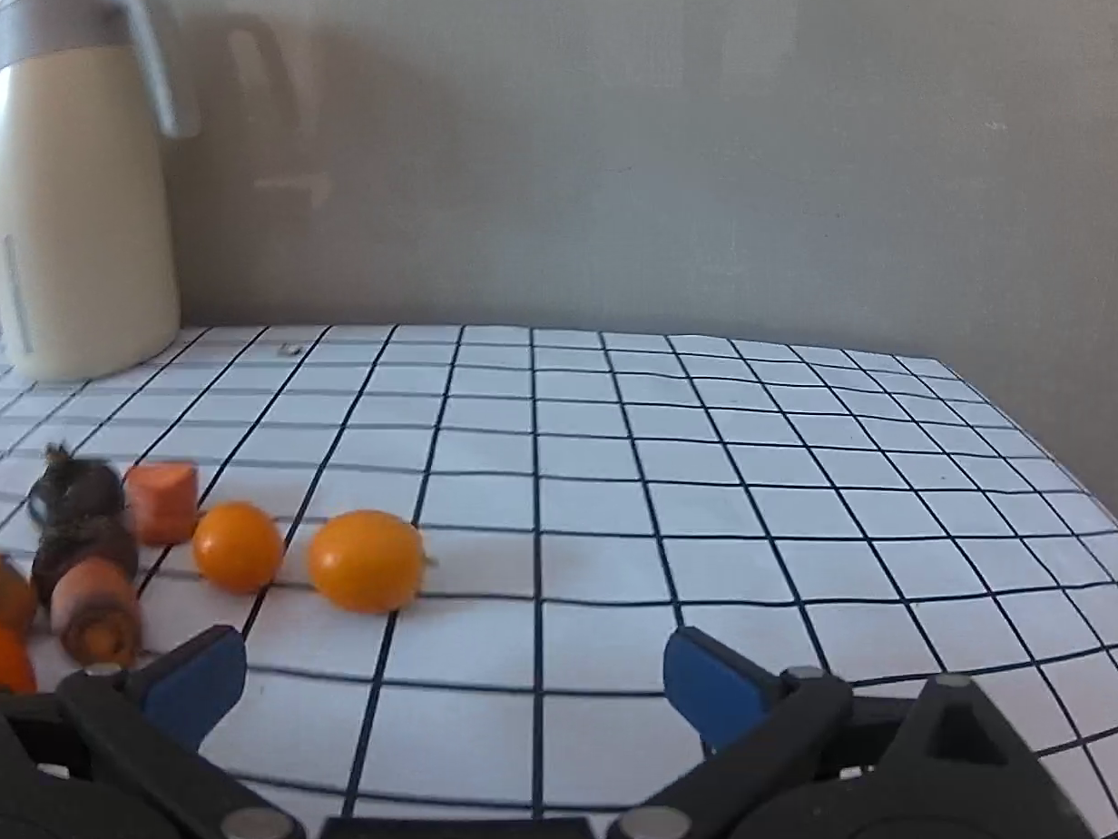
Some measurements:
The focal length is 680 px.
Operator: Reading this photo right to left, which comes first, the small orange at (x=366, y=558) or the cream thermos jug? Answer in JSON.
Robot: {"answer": "the small orange"}
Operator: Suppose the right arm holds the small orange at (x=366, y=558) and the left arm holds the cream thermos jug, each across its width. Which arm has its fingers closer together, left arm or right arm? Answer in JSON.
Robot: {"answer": "right arm"}
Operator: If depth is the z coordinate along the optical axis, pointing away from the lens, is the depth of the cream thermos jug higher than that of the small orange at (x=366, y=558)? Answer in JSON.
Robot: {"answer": "yes"}
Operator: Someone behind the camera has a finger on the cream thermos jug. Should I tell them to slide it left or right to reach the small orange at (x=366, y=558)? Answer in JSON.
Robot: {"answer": "right"}
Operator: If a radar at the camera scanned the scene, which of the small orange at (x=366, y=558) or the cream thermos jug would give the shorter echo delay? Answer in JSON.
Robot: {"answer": "the small orange"}
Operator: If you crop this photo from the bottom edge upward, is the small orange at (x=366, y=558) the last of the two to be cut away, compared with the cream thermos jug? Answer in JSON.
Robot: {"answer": "no"}
